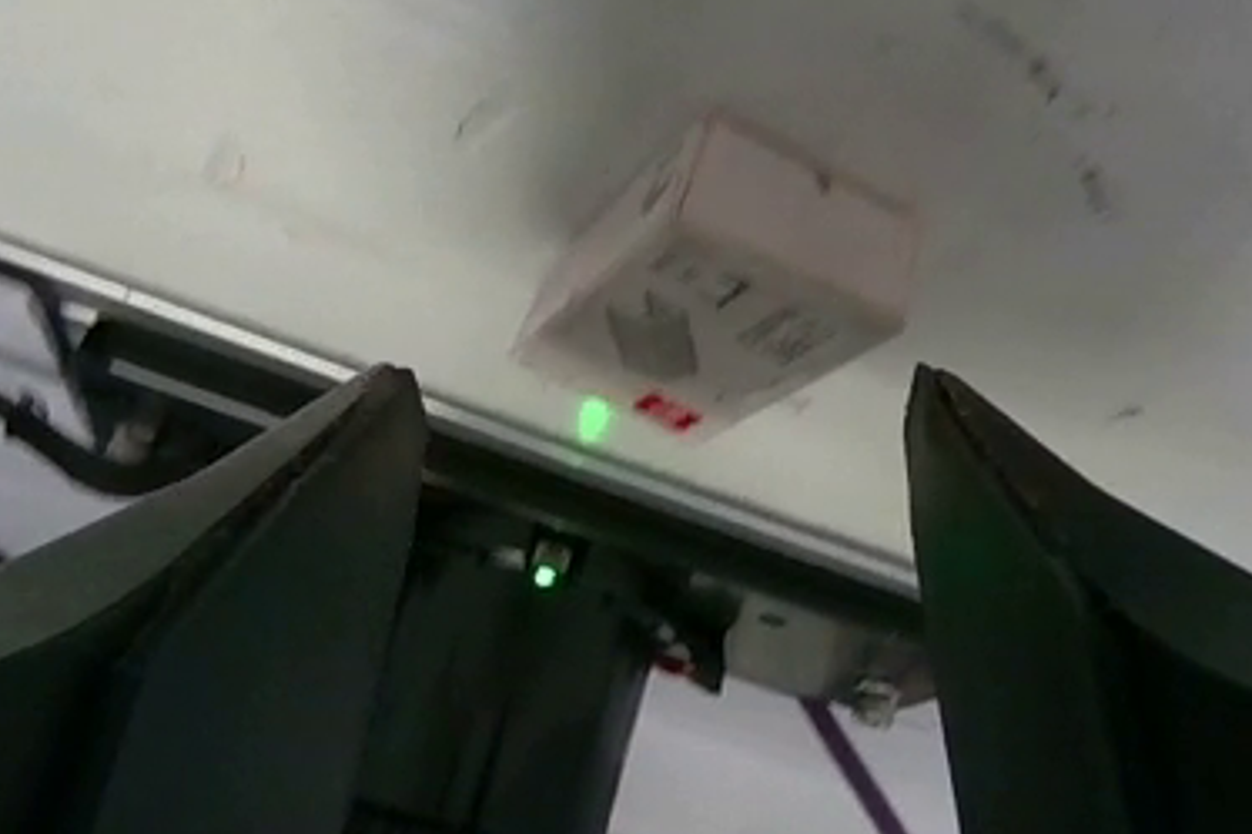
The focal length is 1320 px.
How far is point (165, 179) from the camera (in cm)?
19.6
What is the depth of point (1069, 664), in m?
0.082
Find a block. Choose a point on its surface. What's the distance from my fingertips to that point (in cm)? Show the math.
Where the fingertips would meet: pixel (661, 394), depth ≈ 14.9 cm
Block: pixel (724, 272), depth ≈ 14.8 cm
Forward = object depth − fingertip depth = 14.8 − 14.9 = -0.1 cm
Right of the fingertips ≈ 0.7 cm
Down from the fingertips ≈ -1.4 cm
Total distance = √(forward² + right² + down²) = √((-0.1)² + 0.7² + (-1.4)²) = 1.6 cm
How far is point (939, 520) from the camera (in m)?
0.129
